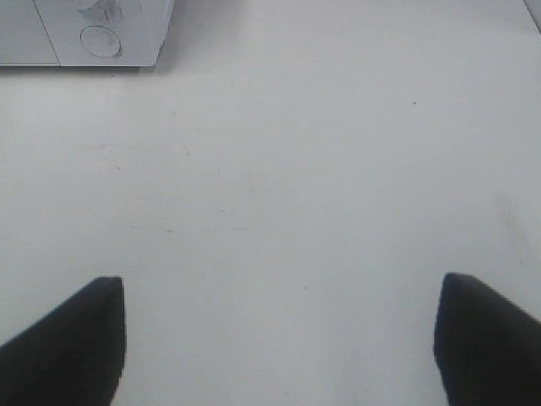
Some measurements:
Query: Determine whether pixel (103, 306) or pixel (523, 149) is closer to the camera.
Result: pixel (103, 306)
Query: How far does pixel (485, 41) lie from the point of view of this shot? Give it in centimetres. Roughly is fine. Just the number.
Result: 56
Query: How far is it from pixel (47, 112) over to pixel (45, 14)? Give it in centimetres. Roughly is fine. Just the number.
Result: 9
